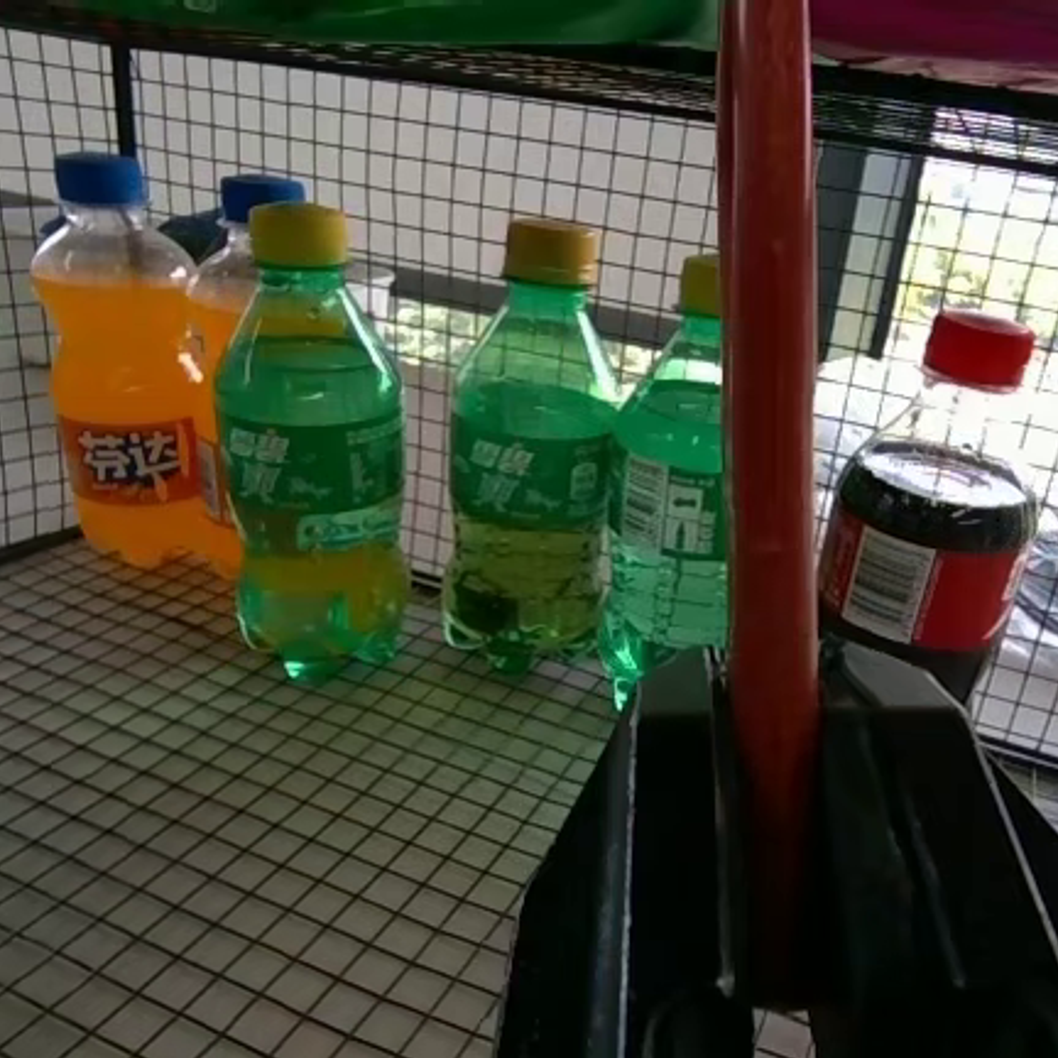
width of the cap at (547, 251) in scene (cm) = 1.9
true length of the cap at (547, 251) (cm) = 2.9
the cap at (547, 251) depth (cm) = 30.6
